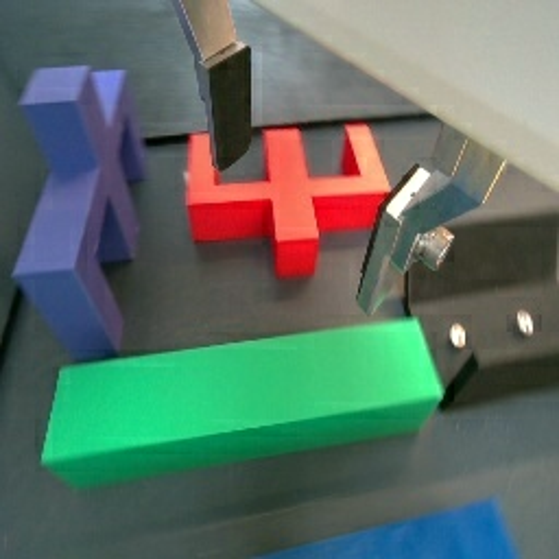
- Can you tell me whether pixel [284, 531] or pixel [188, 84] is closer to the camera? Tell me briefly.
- Looking at pixel [284, 531] and pixel [188, 84], what sits nearer the lens is pixel [284, 531].
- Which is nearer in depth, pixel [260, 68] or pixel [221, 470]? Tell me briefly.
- Of pixel [221, 470] and pixel [260, 68], the one nearer the lens is pixel [221, 470].
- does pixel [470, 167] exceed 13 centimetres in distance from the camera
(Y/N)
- N.
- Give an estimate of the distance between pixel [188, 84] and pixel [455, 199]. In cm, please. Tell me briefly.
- Going straight from pixel [188, 84] to pixel [455, 199] covers 29 centimetres.
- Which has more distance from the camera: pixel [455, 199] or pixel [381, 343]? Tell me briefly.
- Between pixel [381, 343] and pixel [455, 199], the more distant from the lens is pixel [381, 343].
